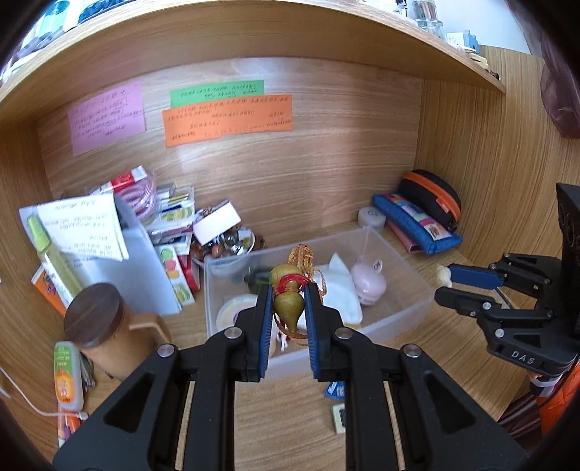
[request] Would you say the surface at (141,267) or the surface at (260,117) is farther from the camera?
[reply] The surface at (260,117)
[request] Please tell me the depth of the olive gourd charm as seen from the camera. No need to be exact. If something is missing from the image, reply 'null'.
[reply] 11 centimeters
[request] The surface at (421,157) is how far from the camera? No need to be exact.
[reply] 45 centimeters
